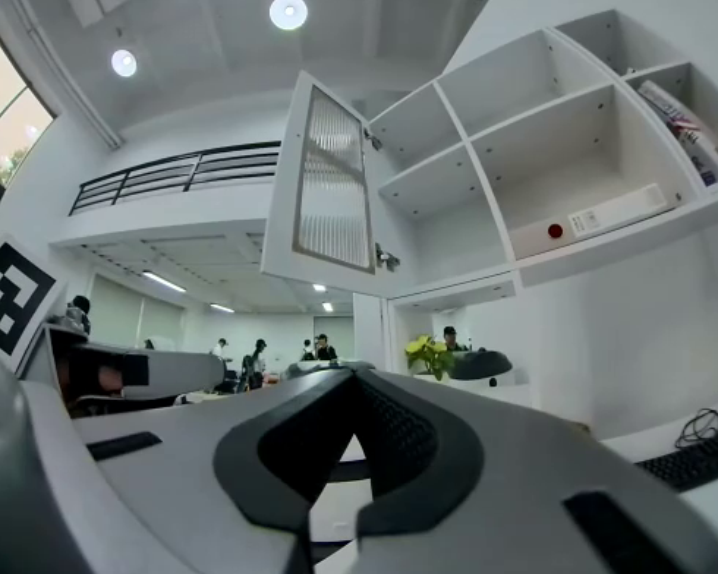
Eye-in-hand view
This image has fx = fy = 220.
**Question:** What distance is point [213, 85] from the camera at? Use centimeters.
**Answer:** Point [213, 85] sits about 228.2cm away.

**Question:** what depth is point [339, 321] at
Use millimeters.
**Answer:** That's 5023mm.

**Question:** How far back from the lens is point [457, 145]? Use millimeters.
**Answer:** Depth: 439mm.

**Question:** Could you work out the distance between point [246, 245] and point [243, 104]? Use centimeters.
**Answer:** approx 224.9cm

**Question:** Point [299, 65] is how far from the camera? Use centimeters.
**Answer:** Roughly 242.8cm.

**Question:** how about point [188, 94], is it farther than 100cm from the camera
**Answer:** yes

